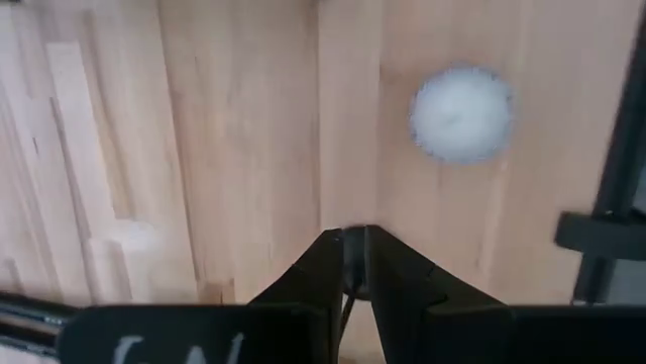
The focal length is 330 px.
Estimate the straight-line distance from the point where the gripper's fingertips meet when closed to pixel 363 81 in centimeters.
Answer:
16.5

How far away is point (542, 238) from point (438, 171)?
3.69 inches

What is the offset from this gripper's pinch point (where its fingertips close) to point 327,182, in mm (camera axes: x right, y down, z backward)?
(-9, -21, -165)

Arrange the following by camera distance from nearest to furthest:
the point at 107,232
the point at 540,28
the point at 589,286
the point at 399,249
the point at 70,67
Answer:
1. the point at 399,249
2. the point at 540,28
3. the point at 589,286
4. the point at 70,67
5. the point at 107,232

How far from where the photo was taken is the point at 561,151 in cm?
22.5

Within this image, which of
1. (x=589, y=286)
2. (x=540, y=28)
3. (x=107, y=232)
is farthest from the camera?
(x=107, y=232)

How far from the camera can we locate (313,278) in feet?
0.226

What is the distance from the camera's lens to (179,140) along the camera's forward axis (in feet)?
0.971

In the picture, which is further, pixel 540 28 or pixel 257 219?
pixel 257 219

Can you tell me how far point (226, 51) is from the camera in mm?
260

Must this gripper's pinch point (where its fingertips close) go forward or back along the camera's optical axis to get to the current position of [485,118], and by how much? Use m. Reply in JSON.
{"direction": "forward", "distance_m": 0.094}

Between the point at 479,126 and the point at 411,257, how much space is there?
0.157 metres

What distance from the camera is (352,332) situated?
31.6 centimetres

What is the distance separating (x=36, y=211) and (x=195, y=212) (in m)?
0.213

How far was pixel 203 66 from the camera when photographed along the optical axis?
0.269 m

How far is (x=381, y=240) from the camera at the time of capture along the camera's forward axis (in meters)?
0.091

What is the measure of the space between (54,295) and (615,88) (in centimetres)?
60.4

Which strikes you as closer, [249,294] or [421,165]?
[421,165]

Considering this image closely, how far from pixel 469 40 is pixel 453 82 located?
4.2cm

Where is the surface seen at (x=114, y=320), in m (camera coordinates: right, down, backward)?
(-0.023, 0.014, -0.035)

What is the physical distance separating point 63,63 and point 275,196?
0.771 ft

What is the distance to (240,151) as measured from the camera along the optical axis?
285mm

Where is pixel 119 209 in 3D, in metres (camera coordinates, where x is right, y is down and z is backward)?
(-0.216, 0.026, -0.341)

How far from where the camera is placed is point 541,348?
0.117ft

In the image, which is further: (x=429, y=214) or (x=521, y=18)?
(x=429, y=214)

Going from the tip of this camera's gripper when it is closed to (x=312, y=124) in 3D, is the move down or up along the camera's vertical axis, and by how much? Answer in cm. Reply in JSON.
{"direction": "up", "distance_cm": 6.7}

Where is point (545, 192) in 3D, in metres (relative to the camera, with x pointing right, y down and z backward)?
(0.160, 0.006, -0.236)
